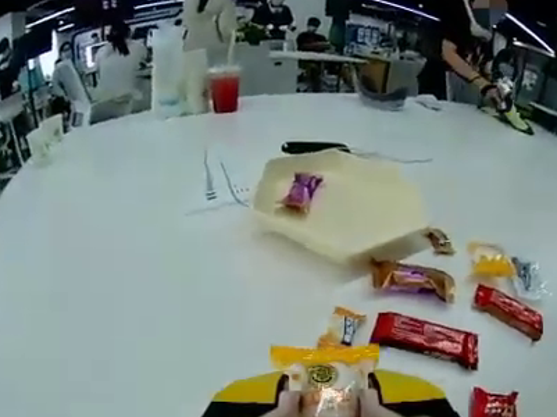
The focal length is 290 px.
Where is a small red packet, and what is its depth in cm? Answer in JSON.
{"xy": [489, 407], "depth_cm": 16.7}
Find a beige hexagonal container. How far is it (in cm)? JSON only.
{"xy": [366, 209], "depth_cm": 36.1}
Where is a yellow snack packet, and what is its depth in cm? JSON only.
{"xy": [329, 377], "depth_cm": 11.9}
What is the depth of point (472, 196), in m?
0.45
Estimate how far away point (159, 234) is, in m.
0.30
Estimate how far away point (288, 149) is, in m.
0.48
